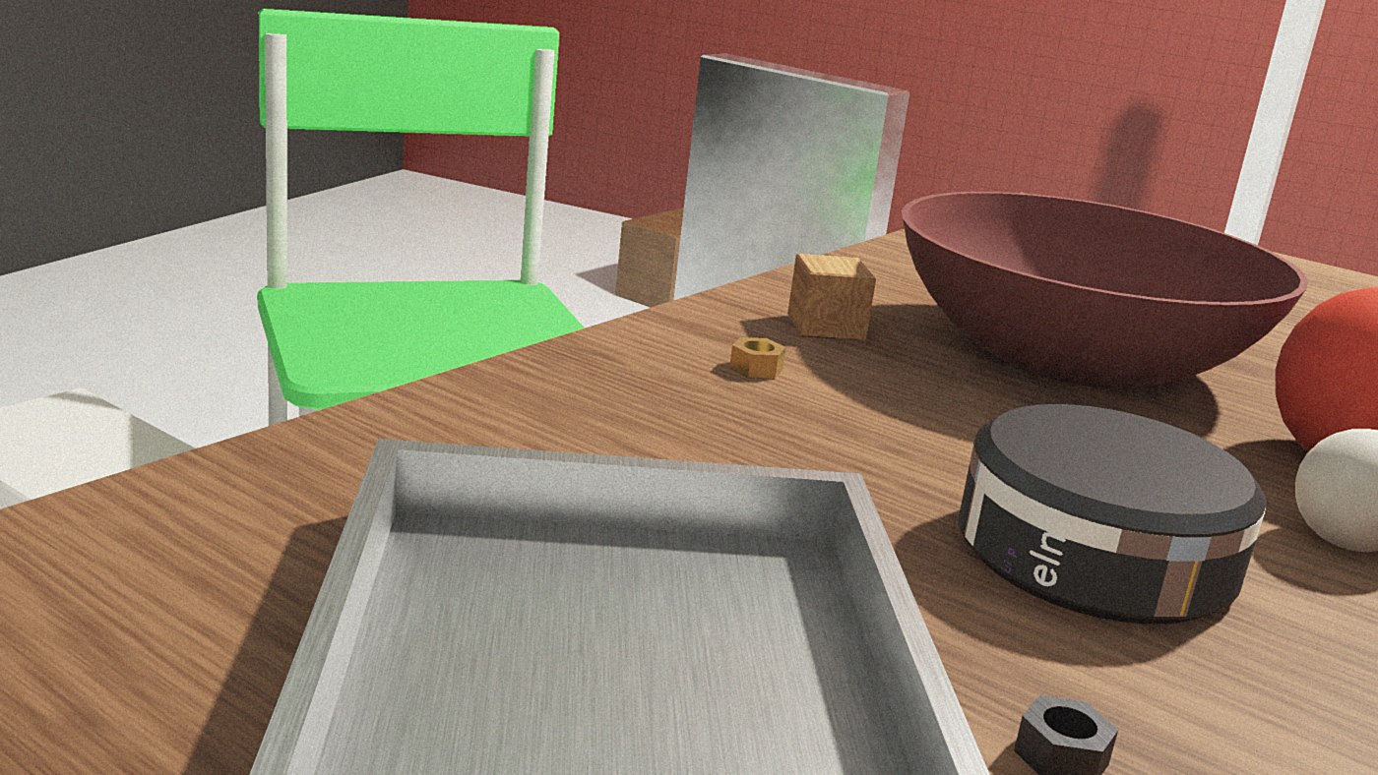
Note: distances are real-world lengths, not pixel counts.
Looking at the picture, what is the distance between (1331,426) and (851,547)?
8.39 inches

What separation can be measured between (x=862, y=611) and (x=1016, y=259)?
33.6 centimetres

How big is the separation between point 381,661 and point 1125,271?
448 mm

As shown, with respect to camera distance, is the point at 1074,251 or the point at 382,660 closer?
the point at 382,660

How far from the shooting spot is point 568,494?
1.240 feet

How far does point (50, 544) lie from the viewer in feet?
1.134

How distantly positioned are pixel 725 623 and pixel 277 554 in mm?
123

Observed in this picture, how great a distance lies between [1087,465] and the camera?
0.382 metres

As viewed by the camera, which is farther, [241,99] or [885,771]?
[241,99]

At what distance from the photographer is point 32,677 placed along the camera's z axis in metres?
0.293

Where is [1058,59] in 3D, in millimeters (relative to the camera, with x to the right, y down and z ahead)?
(1036, -920, 3675)

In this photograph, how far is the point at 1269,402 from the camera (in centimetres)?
55.8

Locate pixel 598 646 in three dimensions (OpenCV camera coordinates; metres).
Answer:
(-0.022, 0.064, 0.324)

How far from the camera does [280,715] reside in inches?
9.99

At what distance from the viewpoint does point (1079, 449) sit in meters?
0.392

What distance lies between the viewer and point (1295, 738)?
1.067 ft
